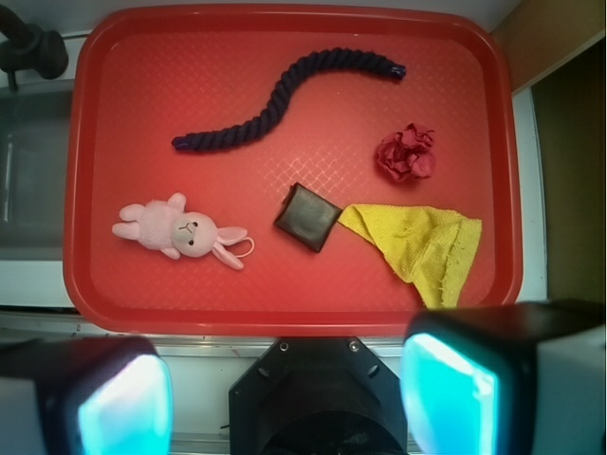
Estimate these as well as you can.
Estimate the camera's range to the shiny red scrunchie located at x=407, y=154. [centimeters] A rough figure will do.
25 centimeters
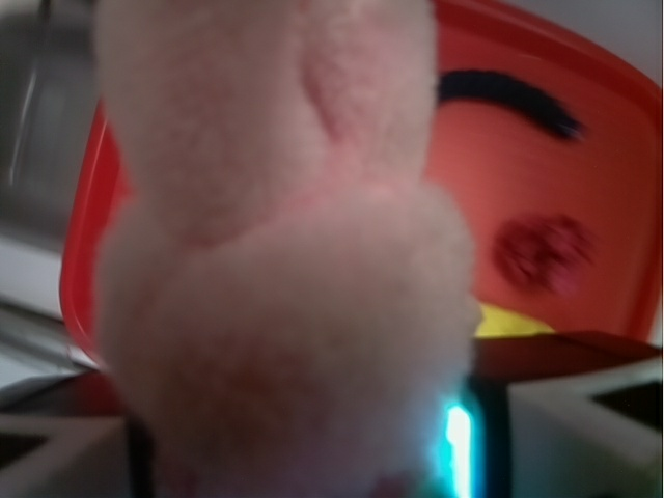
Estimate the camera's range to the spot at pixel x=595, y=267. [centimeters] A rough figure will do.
20 centimeters
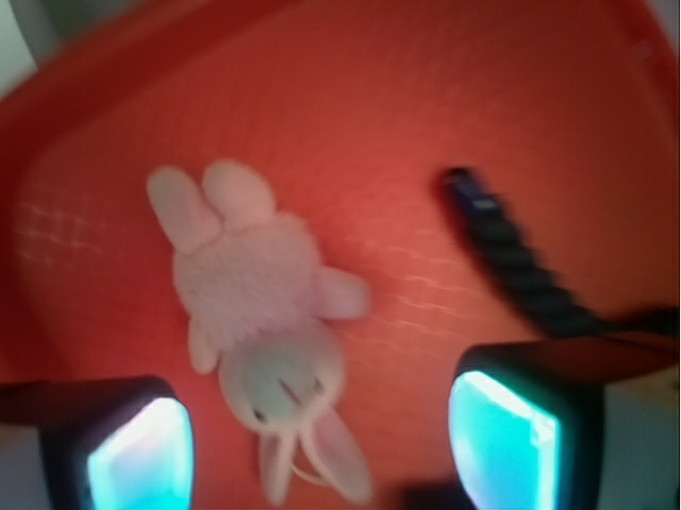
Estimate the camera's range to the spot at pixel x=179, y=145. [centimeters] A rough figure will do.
11 centimeters
